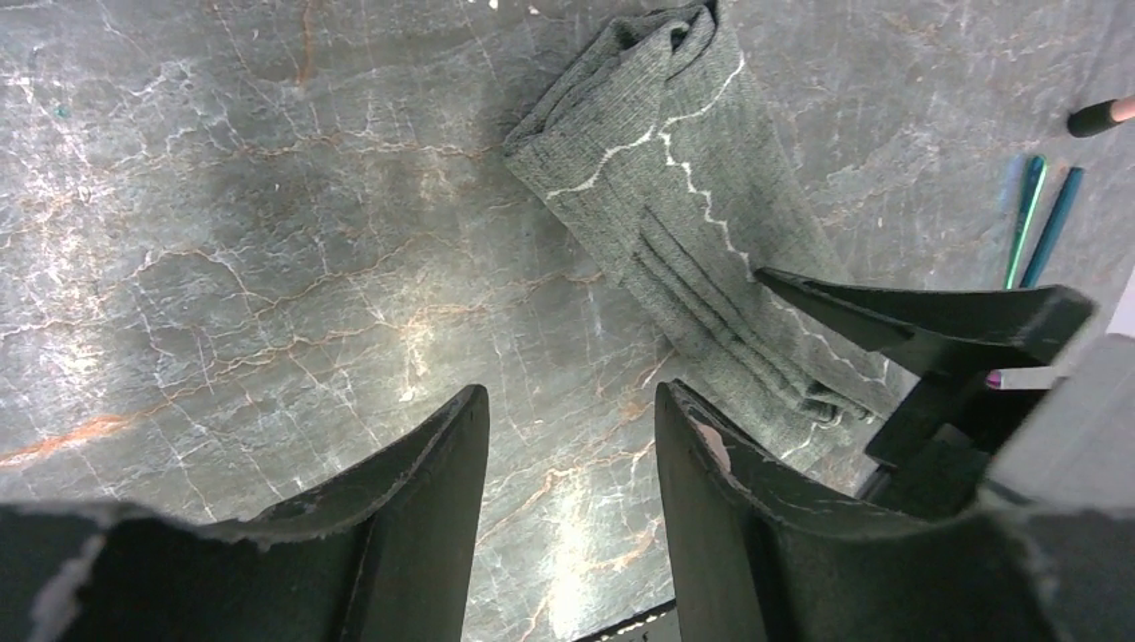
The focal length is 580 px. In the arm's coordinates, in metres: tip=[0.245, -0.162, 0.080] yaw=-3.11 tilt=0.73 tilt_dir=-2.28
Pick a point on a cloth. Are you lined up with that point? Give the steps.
Cloth: at (644, 150)
Going straight down, the gripper lands at: (465, 314)
Error right in the image ≈ 0.065 m
Error up in the image ≈ 0.055 m
Image right, in the arm's axes = (cos(yaw), sin(yaw)) = (cos(-3.11), sin(-3.11)) = (-1.000, -0.032)
Image up, in the arm's axes = (-sin(yaw), cos(yaw)) = (0.032, -1.000)
Move = error right · image right + error up · image up = 0.065 · (-1.000, -0.032) + 0.055 · (0.032, -1.000) = (-0.063, -0.057) m
New position = tip + move = (0.245, -0.162) + (-0.063, -0.057) = (0.182, -0.219) m
Length of the move = √((-0.063)² + (-0.057)²) = 0.085 m
Lined up (within 0.02 m)? 0.085 ≥ 0.02, so no
